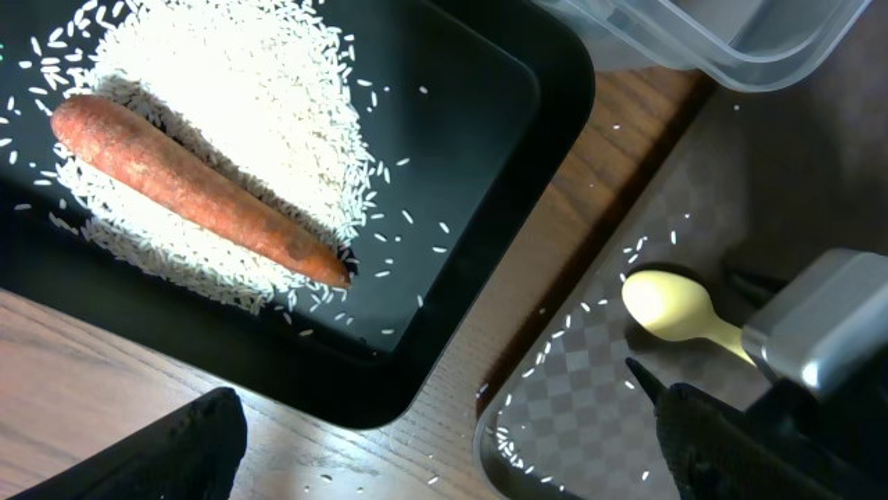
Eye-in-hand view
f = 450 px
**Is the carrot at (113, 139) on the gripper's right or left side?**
Hmm, left.

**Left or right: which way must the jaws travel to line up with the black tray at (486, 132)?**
Right.

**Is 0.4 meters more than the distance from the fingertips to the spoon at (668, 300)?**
Yes.

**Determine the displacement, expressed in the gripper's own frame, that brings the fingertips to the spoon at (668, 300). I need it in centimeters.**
You'd move 11.6 centimeters right, 5.4 centimeters down and 12.9 centimeters forward.

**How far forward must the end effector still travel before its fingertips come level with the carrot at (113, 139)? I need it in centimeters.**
9.9 centimeters ahead.

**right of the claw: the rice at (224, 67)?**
No.

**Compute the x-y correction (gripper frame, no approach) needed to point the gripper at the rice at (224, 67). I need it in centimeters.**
In the gripper's own frame, pointing the fingers straight at the rice at (224, 67) calls for a shift of 9.3 centimeters left and 5.9 centimeters up.

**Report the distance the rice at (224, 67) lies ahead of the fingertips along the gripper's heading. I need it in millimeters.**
Estimated 132 millimeters.

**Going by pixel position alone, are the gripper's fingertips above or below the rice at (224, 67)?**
In the 2D image, the gripper's fingertips are below the rice at (224, 67).

